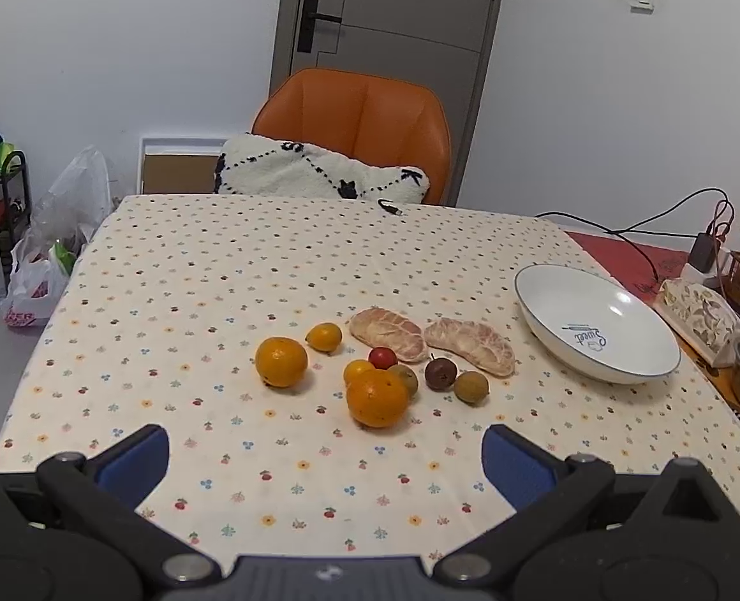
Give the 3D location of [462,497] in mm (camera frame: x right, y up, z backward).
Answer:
(62, -127, -286)

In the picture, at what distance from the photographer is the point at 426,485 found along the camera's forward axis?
290mm

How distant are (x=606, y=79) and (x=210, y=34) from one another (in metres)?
1.347

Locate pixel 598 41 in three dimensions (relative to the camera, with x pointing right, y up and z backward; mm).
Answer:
(718, 797, -1184)

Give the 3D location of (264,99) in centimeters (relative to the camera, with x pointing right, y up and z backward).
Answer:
(-38.9, 77.3, -166.8)

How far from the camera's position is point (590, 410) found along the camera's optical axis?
1.255 ft

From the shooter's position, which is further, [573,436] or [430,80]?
[430,80]

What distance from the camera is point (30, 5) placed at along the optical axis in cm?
115.9

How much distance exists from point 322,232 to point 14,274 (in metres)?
1.374

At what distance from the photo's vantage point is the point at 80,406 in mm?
280

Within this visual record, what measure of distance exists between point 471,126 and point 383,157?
102.4 centimetres

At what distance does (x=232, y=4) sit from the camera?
1.430 metres

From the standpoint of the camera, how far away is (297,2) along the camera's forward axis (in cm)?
148.5

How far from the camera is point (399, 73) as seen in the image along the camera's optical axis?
1.741 metres

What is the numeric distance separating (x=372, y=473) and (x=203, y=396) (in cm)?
13.1

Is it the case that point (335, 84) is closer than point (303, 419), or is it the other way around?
point (303, 419)

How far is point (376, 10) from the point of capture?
1574mm

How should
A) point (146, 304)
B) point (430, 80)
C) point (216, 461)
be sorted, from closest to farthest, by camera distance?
1. point (216, 461)
2. point (146, 304)
3. point (430, 80)

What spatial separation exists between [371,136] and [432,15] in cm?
94.6

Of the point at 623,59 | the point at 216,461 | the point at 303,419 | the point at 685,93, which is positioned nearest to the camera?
the point at 216,461

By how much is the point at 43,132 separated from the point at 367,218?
157.9 cm

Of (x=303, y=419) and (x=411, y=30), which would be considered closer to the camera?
(x=303, y=419)

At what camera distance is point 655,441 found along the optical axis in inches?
14.17
